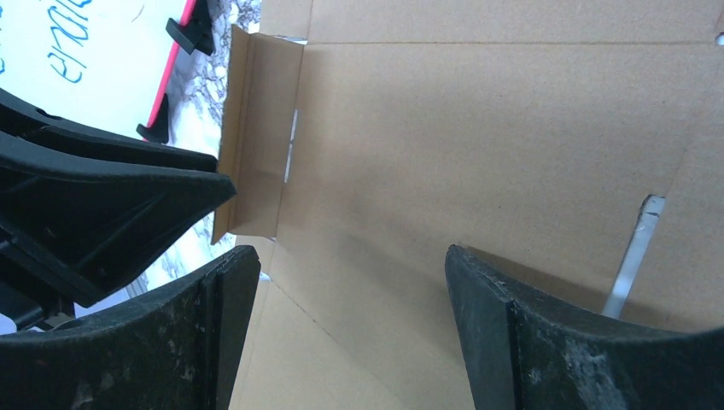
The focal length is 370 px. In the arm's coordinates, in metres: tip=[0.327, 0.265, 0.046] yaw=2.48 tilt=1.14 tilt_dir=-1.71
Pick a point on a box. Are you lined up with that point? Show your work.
Box: at (501, 117)
Where the gripper would land if it went straight down: (407, 249)
Offset right in the image ~ 0.048 m
Offset up in the image ~ 0.051 m
Image right, in the arm's axes = (cos(yaw), sin(yaw)) = (cos(2.48), sin(2.48)) = (-0.789, 0.614)
Image up, in the arm's axes = (-sin(yaw), cos(yaw)) = (-0.614, -0.789)
Move = offset right * image right + offset up * image up = 0.048 * (-0.789, 0.614) + 0.051 * (-0.614, -0.789) = (-0.069, -0.011) m
Target = tip + move = (0.327, 0.265) + (-0.069, -0.011) = (0.258, 0.254) m
Length of the move = sqrt((-0.069)**2 + (-0.011)**2) = 0.070 m
Lined up (within 0.02 m)? 0.070 >= 0.02, so no
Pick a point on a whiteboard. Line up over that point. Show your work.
Whiteboard: at (86, 53)
Where the gripper would land if it went straight down: (407, 249)
Offset right in the image ~ -0.355 m
Offset up in the image ~ 0.187 m
Image right, in the arm's axes = (cos(yaw), sin(yaw)) = (cos(2.48), sin(2.48)) = (-0.789, 0.614)
Image up, in the arm's axes = (-sin(yaw), cos(yaw)) = (-0.614, -0.789)
Move = offset right * image right + offset up * image up = -0.355 * (-0.789, 0.614) + 0.187 * (-0.614, -0.789) = (0.165, -0.366) m
Target = tip + move = (0.327, 0.265) + (0.165, -0.366) = (0.492, -0.101) m
Length of the move = sqrt(0.165**2 + (-0.366)**2) = 0.401 m
Lined up before the move (within 0.02 m)? 0.401 >= 0.02, so no
